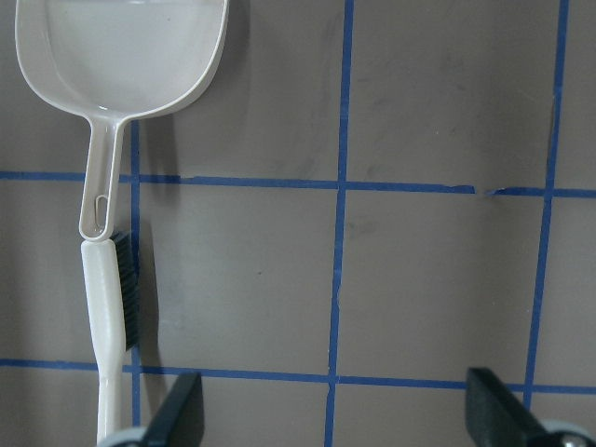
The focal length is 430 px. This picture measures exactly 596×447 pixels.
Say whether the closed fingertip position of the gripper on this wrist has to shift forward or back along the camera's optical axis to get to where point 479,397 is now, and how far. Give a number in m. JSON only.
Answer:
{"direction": "back", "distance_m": 0.025}

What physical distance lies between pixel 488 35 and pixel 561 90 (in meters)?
0.103

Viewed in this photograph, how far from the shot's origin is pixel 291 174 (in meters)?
0.503

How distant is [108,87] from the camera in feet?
1.648

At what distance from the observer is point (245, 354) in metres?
0.529

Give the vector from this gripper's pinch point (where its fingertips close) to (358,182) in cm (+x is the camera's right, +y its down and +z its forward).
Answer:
(5.3, -10.4, 34.2)

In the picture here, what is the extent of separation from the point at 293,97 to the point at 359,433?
416 millimetres

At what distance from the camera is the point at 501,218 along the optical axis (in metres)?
0.499

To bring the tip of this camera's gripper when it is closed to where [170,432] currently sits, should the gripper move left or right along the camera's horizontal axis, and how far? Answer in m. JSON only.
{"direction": "left", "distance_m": 0.045}

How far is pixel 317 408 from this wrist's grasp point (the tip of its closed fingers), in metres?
0.411

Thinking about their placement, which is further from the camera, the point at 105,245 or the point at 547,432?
the point at 105,245

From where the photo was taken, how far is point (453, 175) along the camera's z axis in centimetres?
49.6

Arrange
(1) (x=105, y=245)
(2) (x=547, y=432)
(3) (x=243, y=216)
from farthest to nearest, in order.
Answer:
(3) (x=243, y=216), (1) (x=105, y=245), (2) (x=547, y=432)

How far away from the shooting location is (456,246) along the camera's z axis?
0.505 metres

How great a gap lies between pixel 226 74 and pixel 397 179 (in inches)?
9.09

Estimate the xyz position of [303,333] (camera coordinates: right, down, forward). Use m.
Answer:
(-0.001, 0.138, 0.524)

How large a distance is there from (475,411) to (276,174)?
15.52 inches

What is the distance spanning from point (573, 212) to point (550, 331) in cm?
14.3

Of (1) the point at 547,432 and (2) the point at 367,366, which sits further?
(2) the point at 367,366

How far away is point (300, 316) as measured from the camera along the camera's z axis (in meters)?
0.521

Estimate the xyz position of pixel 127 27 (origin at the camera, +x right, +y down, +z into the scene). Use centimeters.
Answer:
(-20.3, -22.2, 49.3)

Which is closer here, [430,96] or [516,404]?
[516,404]

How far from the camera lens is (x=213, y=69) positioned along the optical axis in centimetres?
47.5

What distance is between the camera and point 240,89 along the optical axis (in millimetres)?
495

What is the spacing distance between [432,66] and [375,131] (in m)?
0.095

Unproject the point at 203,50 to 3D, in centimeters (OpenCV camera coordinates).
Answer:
(-11.4, -19.4, 49.2)

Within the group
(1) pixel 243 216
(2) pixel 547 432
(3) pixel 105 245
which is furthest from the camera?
(1) pixel 243 216
